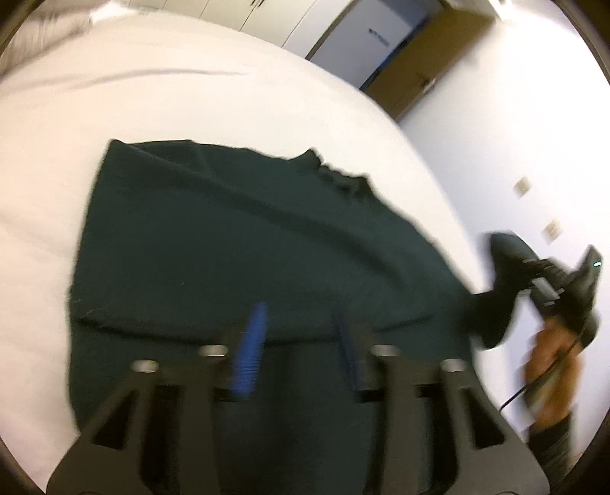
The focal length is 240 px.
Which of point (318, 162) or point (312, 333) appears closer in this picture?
point (312, 333)

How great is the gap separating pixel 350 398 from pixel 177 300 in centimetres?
14.5

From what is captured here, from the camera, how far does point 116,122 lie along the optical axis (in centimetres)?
17.0

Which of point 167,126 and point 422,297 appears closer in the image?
point 167,126

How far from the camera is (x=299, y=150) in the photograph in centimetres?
32.7

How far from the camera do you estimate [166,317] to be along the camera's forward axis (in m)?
0.119

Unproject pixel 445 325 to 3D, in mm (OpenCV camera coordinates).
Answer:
(220, 113, 294)

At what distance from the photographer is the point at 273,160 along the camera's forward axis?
267 millimetres

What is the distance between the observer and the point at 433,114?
1758 millimetres

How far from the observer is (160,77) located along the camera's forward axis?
0.837 ft

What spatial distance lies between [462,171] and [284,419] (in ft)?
6.716

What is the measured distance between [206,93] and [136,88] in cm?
11.6

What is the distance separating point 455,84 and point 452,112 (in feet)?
1.227

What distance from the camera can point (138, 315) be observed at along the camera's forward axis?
109mm

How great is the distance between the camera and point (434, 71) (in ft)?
5.356

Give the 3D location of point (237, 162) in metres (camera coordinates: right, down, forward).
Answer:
(-0.065, -0.092, 0.230)

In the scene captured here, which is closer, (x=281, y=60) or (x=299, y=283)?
(x=299, y=283)

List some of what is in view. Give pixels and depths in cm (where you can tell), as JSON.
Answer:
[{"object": "brown door", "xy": [426, 68], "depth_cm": 171.2}, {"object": "white bed", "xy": [76, 114]}, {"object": "wall", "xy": [534, 152]}, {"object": "dark green sweater", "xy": [244, 248], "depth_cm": 18.0}, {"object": "pillow", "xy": [41, 34]}]
